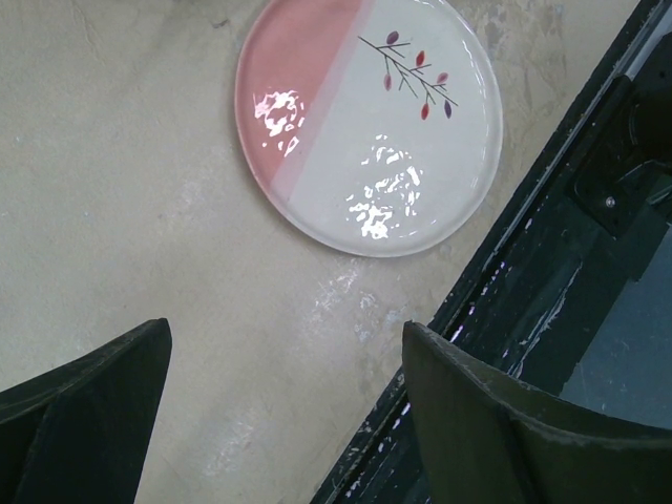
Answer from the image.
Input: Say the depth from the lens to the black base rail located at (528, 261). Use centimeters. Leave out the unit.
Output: 38.6
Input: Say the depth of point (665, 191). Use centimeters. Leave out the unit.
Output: 43.0
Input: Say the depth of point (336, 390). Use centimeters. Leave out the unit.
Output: 33.0
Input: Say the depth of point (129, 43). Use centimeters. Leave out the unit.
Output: 28.1
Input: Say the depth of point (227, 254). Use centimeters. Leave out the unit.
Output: 30.3
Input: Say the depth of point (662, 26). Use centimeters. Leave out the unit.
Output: 44.4
